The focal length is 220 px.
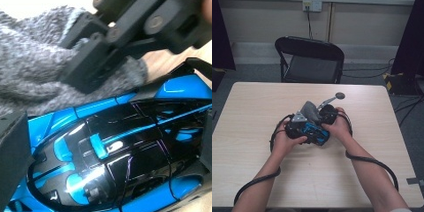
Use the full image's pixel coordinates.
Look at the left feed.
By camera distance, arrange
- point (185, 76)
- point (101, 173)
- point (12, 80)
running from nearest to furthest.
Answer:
point (101, 173) → point (12, 80) → point (185, 76)

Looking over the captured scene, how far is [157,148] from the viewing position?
97mm

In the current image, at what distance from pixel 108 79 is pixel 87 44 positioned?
0.077 ft

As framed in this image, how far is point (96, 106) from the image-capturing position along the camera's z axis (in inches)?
4.72

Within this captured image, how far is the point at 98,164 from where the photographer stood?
9.1cm

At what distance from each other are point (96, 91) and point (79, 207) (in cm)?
6.4

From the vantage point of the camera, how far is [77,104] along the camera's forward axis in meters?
0.12

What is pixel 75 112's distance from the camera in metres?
0.12

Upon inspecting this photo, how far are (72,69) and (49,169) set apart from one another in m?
0.05

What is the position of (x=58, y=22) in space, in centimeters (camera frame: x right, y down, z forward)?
(-3.0, -5.2, 13.8)

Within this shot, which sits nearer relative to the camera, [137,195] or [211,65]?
[137,195]

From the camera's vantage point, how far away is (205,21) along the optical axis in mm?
89

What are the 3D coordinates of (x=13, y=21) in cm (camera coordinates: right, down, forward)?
(-5.2, -4.8, 12.4)

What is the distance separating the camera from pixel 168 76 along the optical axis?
132 mm

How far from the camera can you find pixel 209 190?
107mm

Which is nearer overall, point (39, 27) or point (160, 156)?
point (160, 156)

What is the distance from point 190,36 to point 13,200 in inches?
3.90

